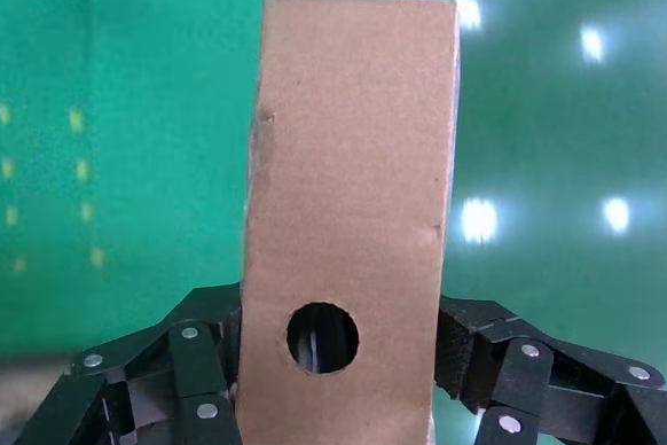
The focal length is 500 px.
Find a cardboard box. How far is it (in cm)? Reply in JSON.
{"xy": [359, 57], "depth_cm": 12.3}
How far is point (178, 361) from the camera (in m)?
0.104
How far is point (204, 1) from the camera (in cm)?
58.5
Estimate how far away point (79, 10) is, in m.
0.538
